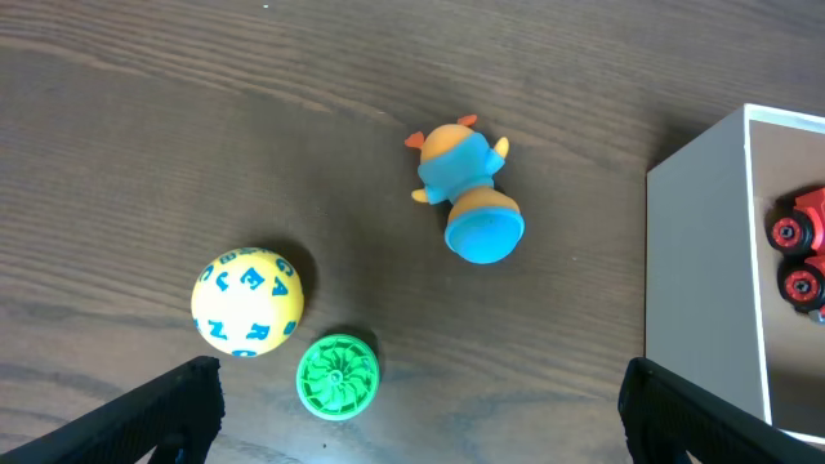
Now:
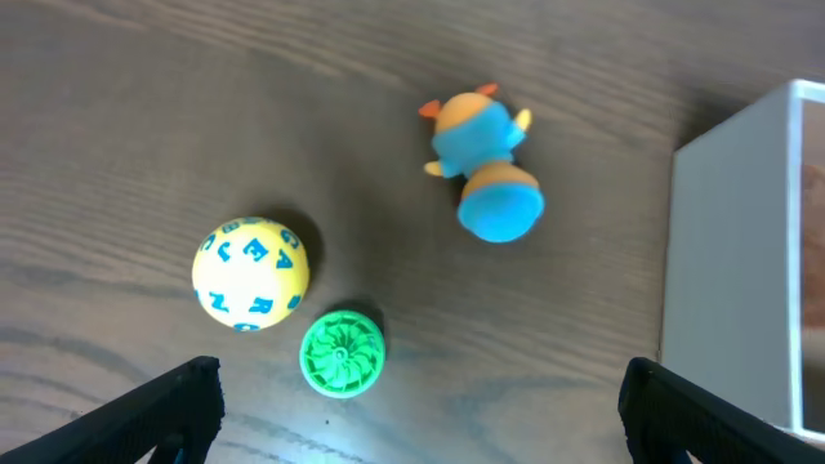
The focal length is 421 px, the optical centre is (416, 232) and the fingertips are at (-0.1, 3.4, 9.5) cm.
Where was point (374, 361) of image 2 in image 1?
[369, 383]
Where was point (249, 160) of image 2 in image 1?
[244, 194]
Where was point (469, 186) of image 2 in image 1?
[454, 211]
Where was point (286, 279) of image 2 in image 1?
[282, 305]
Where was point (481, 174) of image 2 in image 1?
[464, 200]
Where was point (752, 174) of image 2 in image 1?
[715, 190]
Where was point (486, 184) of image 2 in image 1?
[470, 209]
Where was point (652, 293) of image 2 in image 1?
[635, 307]
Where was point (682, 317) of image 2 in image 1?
[663, 329]
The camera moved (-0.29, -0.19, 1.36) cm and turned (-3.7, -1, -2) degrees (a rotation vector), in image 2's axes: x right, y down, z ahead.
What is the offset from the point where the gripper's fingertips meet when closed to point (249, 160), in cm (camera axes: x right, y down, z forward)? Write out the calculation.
Same point in image 1: (244, 194)
Lens distortion: small
Corrected for the turn = (244, 194) rotated by (3.7, 1, 2) degrees = (253, 161)
Shift in x = 253 − 249 = 4 px, too small to triangulate
Depth by eye ≈ 30.2 cm
Right of the camera = (x − centre x) × depth ÷ focal length = (249 − 416) × 30.2 ÷ 421 = -12.0 cm
Down from the camera = (y − centre y) × depth ÷ focal length = (160 − 232) × 30.2 ÷ 421 = -5.2 cm
Offset = (right, down, depth) − fingertips = (-12.0, -5.2, 30.2) − (-0.1, 3.4, 9.5) = (-11.9, -8.6, 20.7) cm
Between the fingers? no
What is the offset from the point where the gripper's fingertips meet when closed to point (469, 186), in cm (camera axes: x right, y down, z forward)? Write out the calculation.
Same point in image 1: (454, 211)
Lens distortion: small
Corrected for the turn = (454, 211) rotated by (3.7, 1, 2) degrees = (463, 185)
Shift in x = 463 − 469 = -6 px, too small to triangulate
Depth by eye ≈ 27.0 cm
Right of the camera = (x − centre x) × depth ÷ focal length = (469 − 416) × 27.0 ÷ 421 = 3.4 cm
Down from the camera = (y − centre y) × depth ÷ focal length = (186 − 232) × 27.0 ÷ 421 = -3.0 cm
Offset = (right, down, depth) − fingertips = (3.4, -3.0, 27.0) − (-0.1, 3.4, 9.5) = (3.5, -6.4, 17.5) cm
Between the fingers? no
